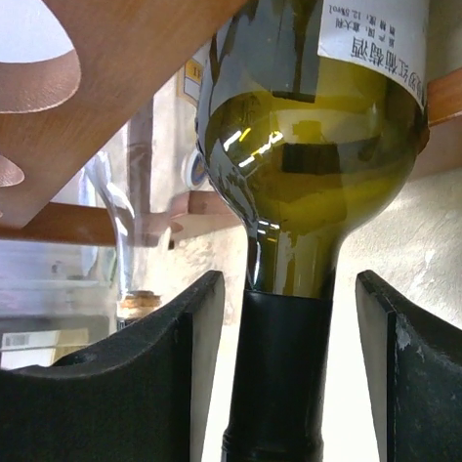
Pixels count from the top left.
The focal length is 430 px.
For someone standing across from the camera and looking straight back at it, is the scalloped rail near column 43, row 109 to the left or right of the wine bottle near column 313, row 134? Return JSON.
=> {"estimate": "right"}
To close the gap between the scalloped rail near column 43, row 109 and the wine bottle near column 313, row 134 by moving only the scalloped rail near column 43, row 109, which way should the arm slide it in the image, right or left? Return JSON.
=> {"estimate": "right"}
